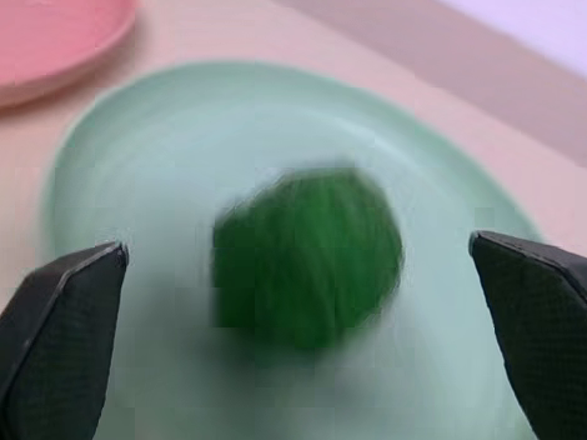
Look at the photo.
estimated depth of the surface at 95,138 - 17.1cm
the surface at 337,398 z distance from camera - 14.6cm
camera-to-surface at 164,121 distance - 19.8cm
the surface at 477,175 distance to camera - 24.6cm
the surface at 95,331 depth - 8.0cm
